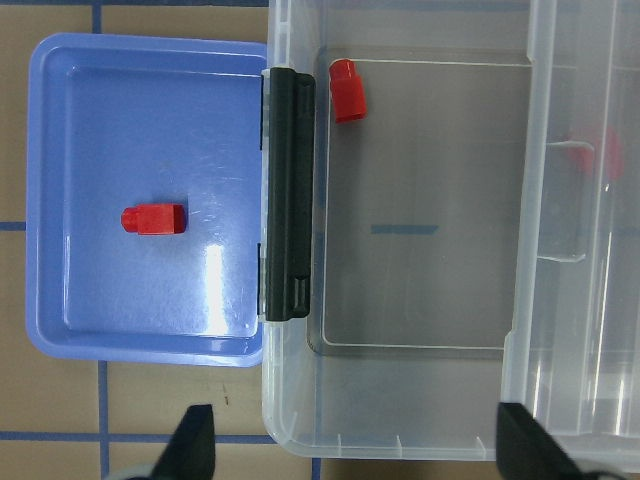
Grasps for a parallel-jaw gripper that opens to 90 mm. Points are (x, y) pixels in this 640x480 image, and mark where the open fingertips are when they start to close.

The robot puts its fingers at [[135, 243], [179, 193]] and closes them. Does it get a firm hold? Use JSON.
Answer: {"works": true}

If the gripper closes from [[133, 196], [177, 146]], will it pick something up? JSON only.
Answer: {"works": false, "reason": "misses"}

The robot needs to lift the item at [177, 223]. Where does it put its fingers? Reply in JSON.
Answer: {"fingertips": [[156, 195], [157, 242]]}

